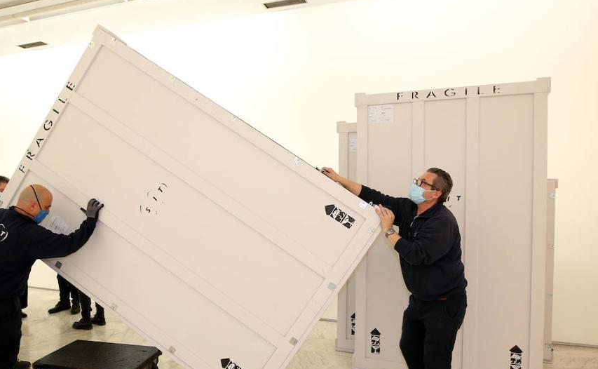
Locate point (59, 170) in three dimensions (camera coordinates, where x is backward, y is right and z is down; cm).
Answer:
(-303, -176, -11)

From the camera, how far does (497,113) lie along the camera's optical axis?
11.4ft

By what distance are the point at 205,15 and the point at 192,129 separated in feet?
10.7

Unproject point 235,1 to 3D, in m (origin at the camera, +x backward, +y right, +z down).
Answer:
(-5.15, -0.78, -2.20)

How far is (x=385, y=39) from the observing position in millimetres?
5135

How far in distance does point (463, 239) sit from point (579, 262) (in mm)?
1898

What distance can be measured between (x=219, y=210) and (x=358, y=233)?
0.94 meters

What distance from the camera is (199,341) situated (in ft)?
9.47

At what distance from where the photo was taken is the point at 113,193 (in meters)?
2.97

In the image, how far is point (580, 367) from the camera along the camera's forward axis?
13.4ft

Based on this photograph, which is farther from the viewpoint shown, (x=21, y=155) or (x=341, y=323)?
(x=21, y=155)

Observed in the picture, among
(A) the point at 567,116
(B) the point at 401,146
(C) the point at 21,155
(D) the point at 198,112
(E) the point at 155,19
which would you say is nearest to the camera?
(D) the point at 198,112

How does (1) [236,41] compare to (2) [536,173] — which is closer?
(2) [536,173]

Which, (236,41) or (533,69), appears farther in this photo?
(236,41)

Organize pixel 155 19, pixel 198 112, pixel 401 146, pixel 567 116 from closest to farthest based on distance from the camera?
pixel 198 112
pixel 401 146
pixel 567 116
pixel 155 19

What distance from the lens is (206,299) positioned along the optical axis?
2.88 m

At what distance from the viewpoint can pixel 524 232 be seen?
3493 mm

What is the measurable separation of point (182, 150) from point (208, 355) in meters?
1.41

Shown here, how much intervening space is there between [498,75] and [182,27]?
409cm

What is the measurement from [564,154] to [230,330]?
3885 millimetres

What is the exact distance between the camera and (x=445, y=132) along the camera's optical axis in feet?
11.7

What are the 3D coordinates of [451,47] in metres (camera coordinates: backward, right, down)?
(-4.95, 1.68, -1.52)

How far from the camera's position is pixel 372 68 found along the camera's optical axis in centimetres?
519
